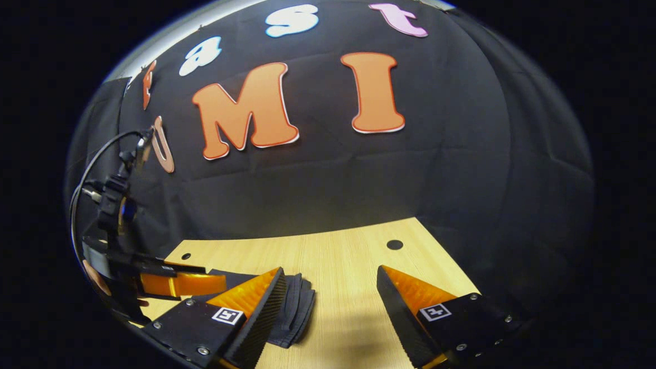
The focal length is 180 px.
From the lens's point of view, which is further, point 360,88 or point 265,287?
point 360,88

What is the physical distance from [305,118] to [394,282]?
19.03 inches

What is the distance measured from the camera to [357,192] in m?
0.581

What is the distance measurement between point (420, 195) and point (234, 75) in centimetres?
78.1

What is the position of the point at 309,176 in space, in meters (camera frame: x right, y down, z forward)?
(-0.057, -0.027, 0.557)

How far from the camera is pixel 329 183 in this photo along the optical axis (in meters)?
0.566

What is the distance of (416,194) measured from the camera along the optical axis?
0.585 meters

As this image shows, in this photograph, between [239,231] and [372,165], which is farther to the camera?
[239,231]

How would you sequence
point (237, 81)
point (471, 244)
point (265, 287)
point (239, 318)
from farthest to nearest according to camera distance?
point (471, 244), point (237, 81), point (265, 287), point (239, 318)

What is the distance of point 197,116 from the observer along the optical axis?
457 millimetres

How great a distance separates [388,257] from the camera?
0.467 m

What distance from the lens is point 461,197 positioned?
549 mm

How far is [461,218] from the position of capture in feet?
1.847

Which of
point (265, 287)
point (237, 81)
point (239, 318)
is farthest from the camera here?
point (237, 81)

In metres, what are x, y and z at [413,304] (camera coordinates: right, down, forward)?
(0.052, 0.080, 0.076)

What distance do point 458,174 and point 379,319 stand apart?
1.912 ft

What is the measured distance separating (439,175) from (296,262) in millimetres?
585

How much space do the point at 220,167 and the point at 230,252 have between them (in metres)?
0.374

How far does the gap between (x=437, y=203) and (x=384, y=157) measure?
0.304 metres

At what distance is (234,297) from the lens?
0.085 m

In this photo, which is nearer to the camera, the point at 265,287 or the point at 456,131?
the point at 265,287

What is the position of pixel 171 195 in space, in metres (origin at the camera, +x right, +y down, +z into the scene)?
(-0.737, 0.041, 0.608)

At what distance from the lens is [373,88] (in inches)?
16.84
